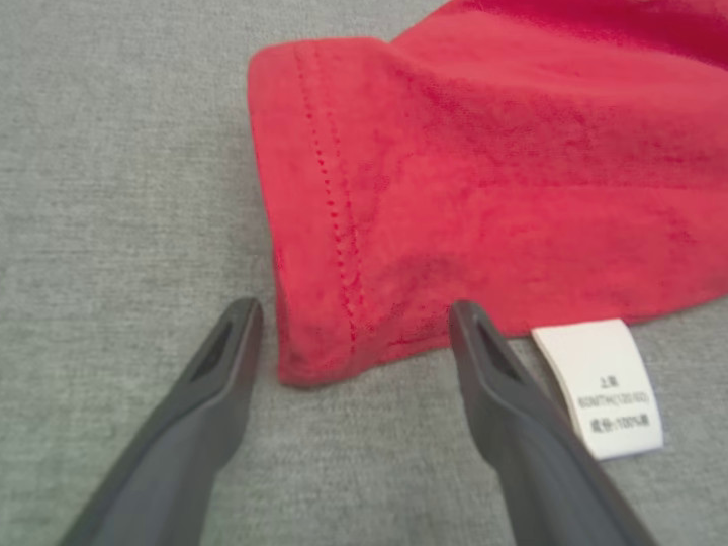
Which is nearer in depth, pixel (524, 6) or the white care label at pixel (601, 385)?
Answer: the white care label at pixel (601, 385)
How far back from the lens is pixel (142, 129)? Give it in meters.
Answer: 0.144 meters
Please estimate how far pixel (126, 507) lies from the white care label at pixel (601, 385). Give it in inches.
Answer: 3.9 inches
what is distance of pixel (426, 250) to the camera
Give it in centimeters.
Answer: 11.3 centimeters
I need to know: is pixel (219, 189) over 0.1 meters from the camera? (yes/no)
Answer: yes
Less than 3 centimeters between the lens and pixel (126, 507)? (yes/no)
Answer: no
